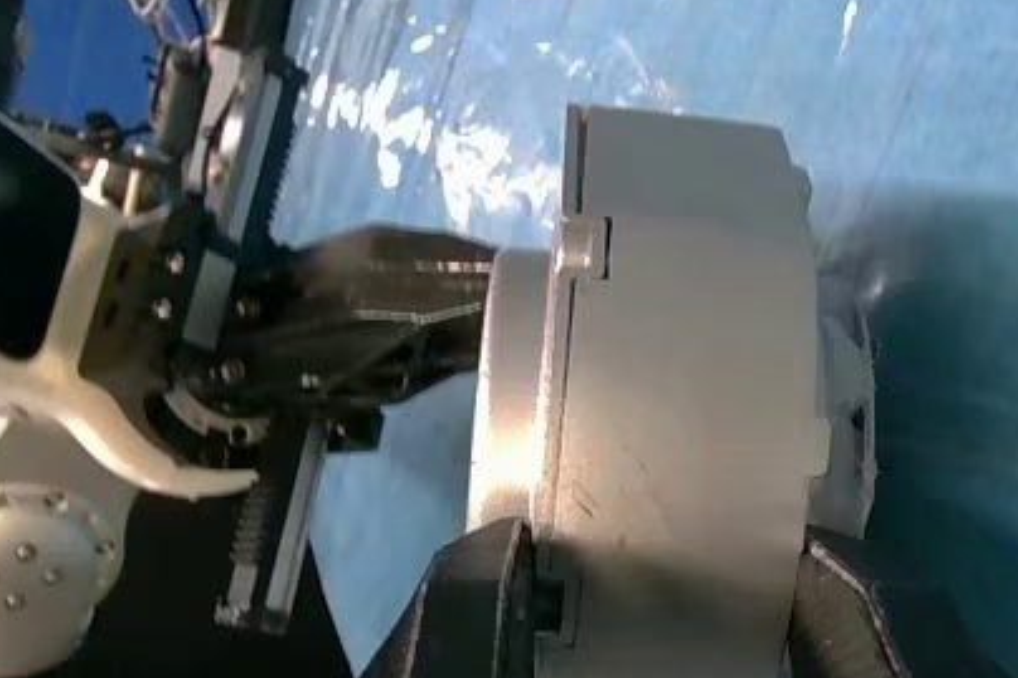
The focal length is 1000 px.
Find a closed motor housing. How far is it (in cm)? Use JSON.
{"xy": [681, 510], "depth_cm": 8.9}
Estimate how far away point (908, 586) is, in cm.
7.7
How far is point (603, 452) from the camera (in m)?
0.089
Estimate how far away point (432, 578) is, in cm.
8.1
